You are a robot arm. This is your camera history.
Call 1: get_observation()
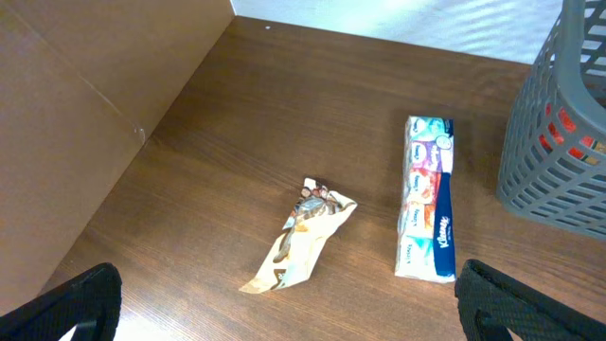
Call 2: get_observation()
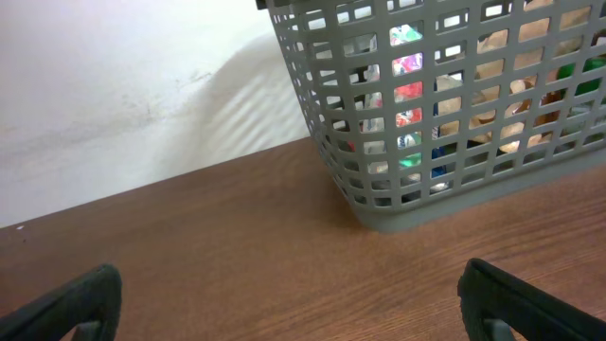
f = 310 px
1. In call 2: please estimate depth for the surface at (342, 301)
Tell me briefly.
It's roughly 29.2 centimeters from the lens.
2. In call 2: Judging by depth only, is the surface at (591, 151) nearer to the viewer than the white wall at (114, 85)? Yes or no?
yes
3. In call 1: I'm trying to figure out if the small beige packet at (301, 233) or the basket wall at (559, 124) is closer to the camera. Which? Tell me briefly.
Pretty sure it's the basket wall.
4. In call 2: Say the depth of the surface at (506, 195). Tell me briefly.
Maybe 36.3 centimeters.
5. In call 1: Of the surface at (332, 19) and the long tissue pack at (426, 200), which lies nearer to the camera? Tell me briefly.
The long tissue pack at (426, 200) is nearer the lens.
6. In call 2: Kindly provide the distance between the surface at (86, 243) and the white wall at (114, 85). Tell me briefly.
That's roughly 26.4 centimeters.
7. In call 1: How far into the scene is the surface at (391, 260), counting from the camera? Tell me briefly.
The surface at (391, 260) sits about 48.5 centimeters away.
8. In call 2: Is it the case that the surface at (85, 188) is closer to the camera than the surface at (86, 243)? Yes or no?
no
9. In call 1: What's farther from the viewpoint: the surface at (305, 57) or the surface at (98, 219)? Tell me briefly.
The more distant is the surface at (305, 57).
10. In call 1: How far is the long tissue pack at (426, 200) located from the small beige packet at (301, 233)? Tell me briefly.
I'd say 19.4 centimeters.
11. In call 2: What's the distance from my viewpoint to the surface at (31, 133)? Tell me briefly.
53.0 centimeters.
